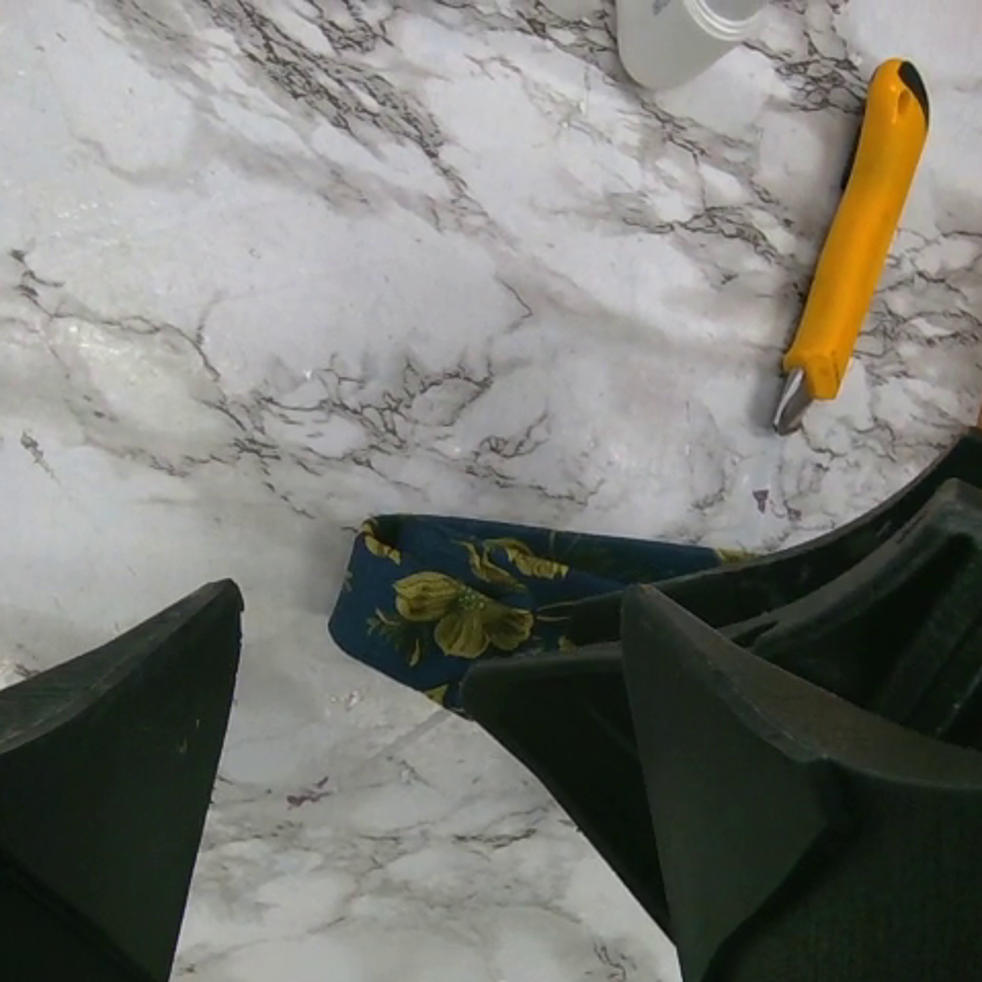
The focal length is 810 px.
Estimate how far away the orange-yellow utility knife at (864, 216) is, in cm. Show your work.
Physical size ≈ 13.8 cm
Edges: (798, 425), (912, 66)
Size in pixels = √((912 − 798)² + (425 − 66)²) = 377 px
Depth = focal length × physical size / size in pixels = 810 × 13.8 / 377 = 29.6 cm
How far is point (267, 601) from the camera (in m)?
0.25
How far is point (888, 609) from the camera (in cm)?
12.7
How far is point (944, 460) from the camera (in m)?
0.18
